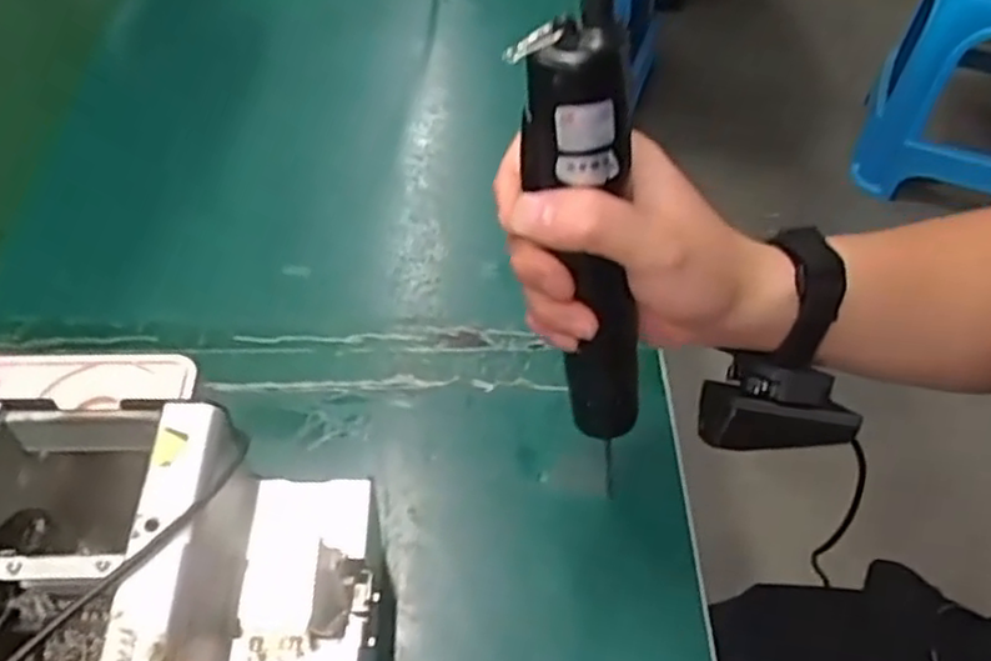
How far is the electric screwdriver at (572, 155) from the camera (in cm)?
35.5
